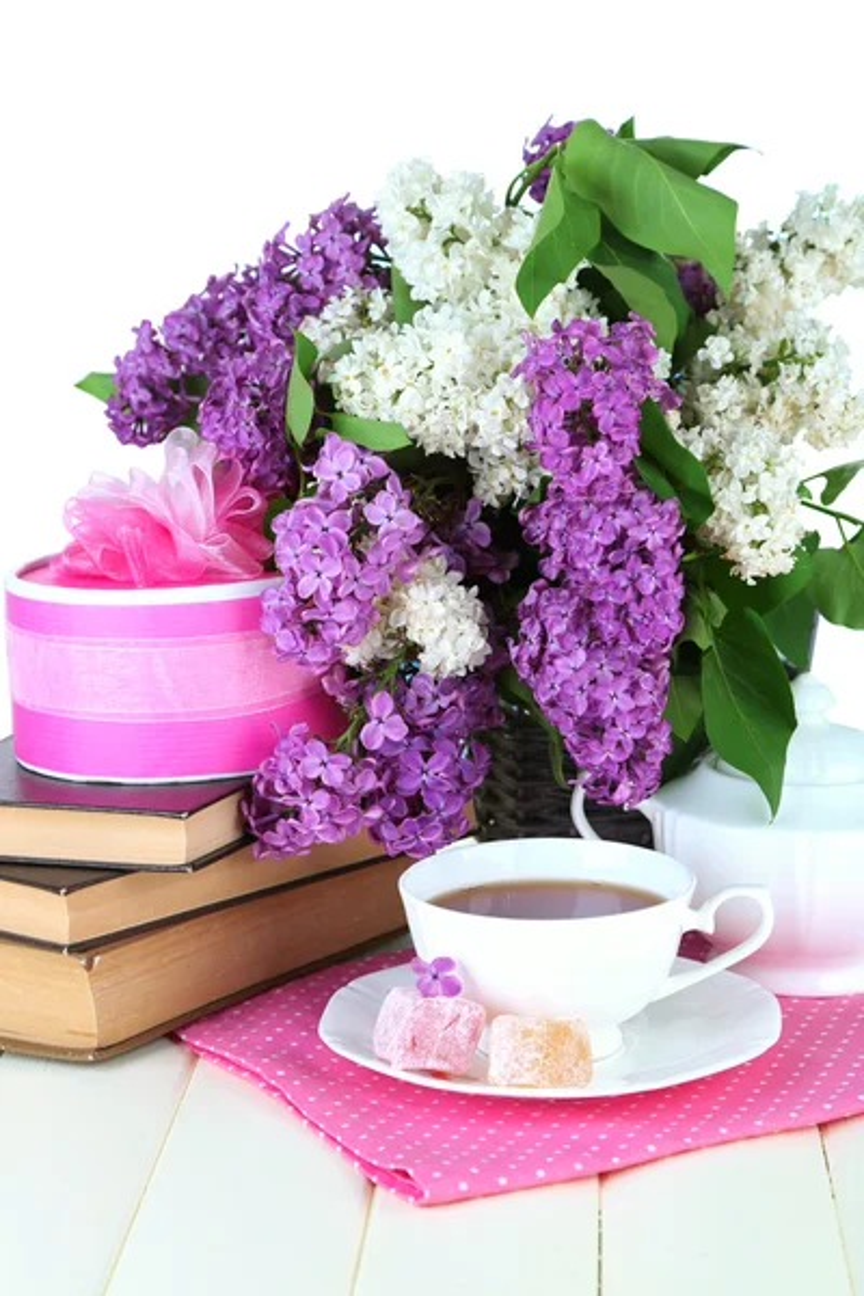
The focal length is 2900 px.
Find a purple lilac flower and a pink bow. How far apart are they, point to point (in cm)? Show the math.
Purple lilac flower: at (599, 560), depth: about 97.2 cm
Pink bow: at (169, 523), depth: about 105.6 cm
Offset across the image: about 15.3 cm
Depth offset = 105.6 - 97.2 = 8.4 cm
Straight-line distance = sqrt(offset across the image^2 + depth offset^2) = sqrt(15.3^2 + 8.4^2) = 17.5 cm
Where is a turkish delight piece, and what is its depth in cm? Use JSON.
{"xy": [428, 1031], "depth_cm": 96.4}
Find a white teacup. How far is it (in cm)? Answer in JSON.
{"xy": [569, 947], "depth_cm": 95.8}
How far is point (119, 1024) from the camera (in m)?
1.02
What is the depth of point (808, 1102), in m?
0.96
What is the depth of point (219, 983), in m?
1.06
